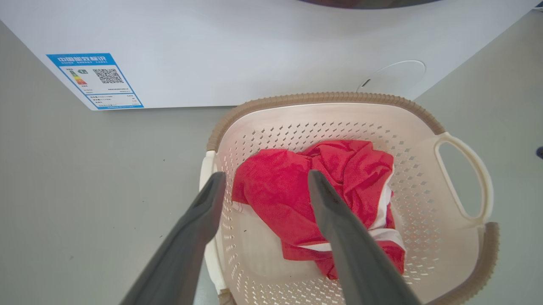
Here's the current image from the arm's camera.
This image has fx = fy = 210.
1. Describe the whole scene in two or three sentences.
A pale basket with a tan rim sits on a grey floor, holding a crumpled red cloth with white parts. Behind it is a white appliance with a blue and white label on its front. Two dark gripper fingers reach in from the bottom of the view.
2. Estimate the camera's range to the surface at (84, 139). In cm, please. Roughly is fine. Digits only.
33
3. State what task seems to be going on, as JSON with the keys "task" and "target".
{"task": "handling laundry", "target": "red and white cloth in the basket"}
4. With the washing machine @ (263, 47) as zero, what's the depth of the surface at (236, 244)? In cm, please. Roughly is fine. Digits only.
4
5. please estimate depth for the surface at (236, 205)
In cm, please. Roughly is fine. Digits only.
32
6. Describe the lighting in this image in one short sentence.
The scene is evenly lit with soft, fairly bright light.
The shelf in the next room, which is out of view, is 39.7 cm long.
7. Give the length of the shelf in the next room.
39.7 cm
